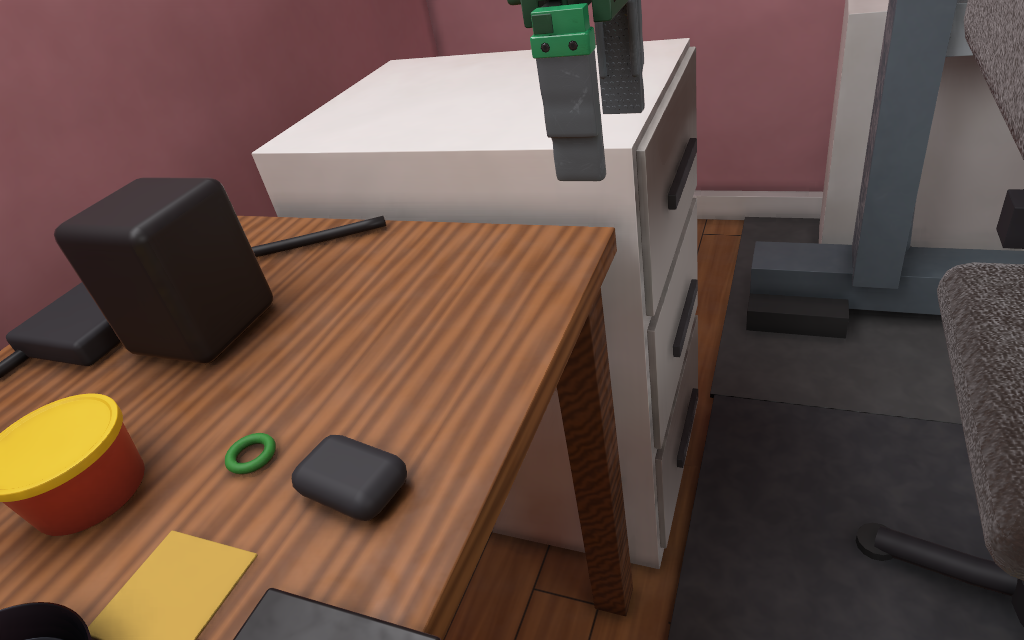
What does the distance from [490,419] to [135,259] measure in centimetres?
37.9

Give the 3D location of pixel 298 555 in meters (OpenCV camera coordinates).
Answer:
(-0.162, 0.179, 0.507)

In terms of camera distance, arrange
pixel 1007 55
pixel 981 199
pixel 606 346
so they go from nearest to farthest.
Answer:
pixel 1007 55 → pixel 606 346 → pixel 981 199

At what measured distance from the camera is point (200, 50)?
1.421 metres

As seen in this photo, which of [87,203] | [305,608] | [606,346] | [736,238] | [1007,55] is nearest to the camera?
[305,608]

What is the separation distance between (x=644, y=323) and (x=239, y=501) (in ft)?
1.921

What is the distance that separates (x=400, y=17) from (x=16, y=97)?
1252 mm

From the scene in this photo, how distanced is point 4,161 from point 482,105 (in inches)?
31.04

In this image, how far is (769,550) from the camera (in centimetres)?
127.0

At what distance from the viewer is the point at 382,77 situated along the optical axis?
4.029ft

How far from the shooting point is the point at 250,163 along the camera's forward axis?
5.172ft

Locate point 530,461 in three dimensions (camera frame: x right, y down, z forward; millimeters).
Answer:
(34, 259, 1224)

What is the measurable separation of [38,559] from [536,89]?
0.841 meters

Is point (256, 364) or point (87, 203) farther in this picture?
point (87, 203)

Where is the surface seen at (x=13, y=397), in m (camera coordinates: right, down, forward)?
(-0.556, 0.086, 0.746)

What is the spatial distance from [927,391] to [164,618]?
5.174ft

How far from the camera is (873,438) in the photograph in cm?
143.8

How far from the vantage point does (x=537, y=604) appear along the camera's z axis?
1.273 m

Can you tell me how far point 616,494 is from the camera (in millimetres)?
1057

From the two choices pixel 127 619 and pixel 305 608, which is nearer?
pixel 305 608

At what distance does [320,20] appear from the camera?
1.760 metres

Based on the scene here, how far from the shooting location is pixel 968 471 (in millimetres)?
1334

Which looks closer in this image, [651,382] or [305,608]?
[305,608]
